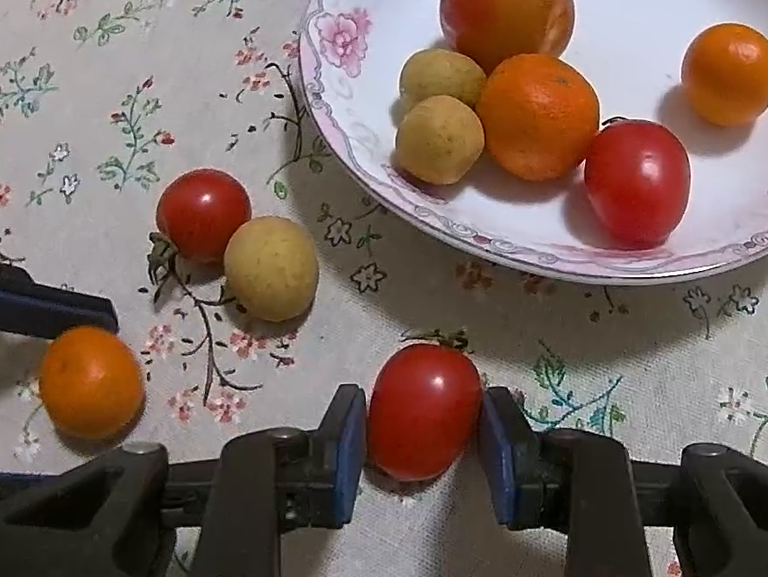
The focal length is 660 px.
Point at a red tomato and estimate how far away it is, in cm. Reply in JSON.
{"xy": [424, 410], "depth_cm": 14.2}
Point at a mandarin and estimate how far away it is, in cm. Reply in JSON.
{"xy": [91, 381], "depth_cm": 15.5}
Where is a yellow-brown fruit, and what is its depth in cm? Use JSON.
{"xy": [271, 267], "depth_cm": 17.1}
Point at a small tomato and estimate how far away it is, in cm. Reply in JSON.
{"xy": [203, 215], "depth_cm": 18.0}
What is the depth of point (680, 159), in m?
0.159
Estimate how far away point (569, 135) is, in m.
0.170
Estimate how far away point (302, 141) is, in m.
0.216
